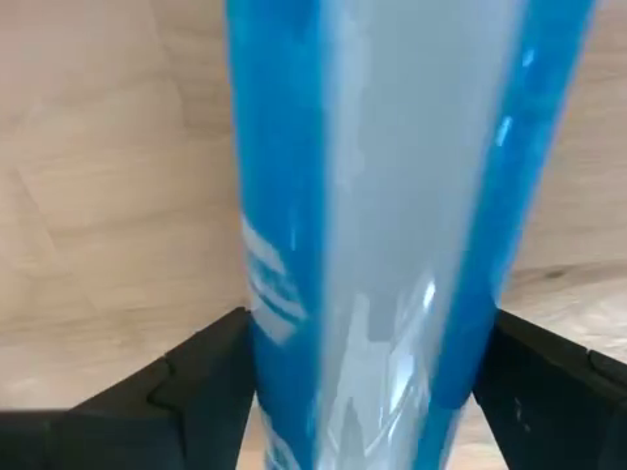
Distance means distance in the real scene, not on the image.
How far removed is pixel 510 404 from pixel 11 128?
131mm

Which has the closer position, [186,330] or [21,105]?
[21,105]

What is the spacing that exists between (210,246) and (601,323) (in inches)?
4.54

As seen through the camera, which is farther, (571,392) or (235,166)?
(235,166)

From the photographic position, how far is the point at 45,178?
0.112 metres

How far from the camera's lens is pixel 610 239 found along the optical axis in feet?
0.355

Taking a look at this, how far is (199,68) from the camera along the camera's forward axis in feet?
0.300

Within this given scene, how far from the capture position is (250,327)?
92 millimetres

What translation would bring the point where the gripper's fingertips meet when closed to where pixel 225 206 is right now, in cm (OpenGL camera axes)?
(-3.4, 2.7, -0.2)

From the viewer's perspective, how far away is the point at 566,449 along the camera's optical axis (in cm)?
6.7

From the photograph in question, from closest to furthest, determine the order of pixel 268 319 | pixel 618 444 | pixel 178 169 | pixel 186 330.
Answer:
pixel 618 444 → pixel 268 319 → pixel 178 169 → pixel 186 330

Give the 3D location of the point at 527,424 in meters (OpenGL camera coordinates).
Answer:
(0.040, -0.035, -0.077)

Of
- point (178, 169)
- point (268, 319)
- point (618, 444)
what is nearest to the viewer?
point (618, 444)

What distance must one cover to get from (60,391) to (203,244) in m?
0.098

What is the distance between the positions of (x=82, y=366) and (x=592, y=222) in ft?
0.558

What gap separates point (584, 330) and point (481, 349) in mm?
60

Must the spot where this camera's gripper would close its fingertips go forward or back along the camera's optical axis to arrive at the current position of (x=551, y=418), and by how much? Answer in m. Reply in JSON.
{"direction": "back", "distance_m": 0.039}

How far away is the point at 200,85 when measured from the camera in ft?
0.306

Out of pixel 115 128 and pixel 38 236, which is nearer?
pixel 115 128

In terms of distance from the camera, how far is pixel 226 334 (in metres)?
0.085

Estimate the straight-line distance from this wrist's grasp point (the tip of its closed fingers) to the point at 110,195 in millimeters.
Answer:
72

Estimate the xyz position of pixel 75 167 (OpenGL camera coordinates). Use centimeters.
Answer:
(-6.2, 1.7, -11.0)

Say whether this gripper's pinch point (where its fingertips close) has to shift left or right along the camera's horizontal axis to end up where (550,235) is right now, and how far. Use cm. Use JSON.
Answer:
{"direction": "right", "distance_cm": 5.0}

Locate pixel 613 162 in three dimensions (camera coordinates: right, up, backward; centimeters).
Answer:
(7.0, 1.7, -9.7)

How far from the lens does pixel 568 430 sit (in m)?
0.066

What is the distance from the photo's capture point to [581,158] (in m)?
0.097
